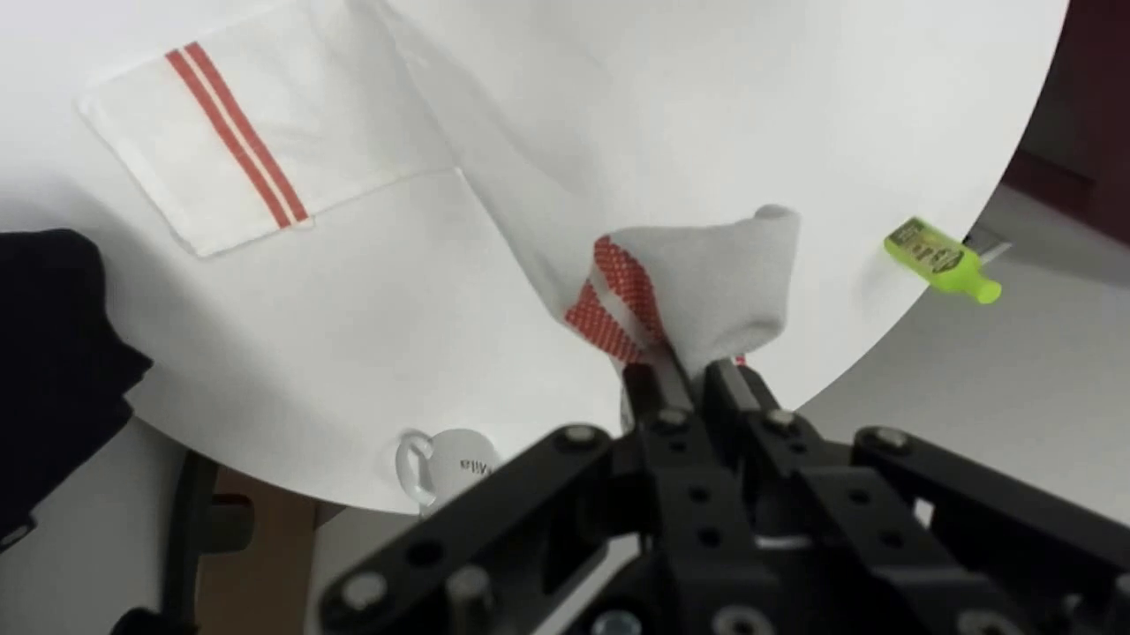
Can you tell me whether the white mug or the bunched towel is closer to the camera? the bunched towel
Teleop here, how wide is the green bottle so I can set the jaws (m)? 0.048 metres
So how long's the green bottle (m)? 0.116 metres
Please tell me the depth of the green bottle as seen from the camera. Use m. 0.611 metres
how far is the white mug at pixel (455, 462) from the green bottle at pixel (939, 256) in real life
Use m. 0.510 metres
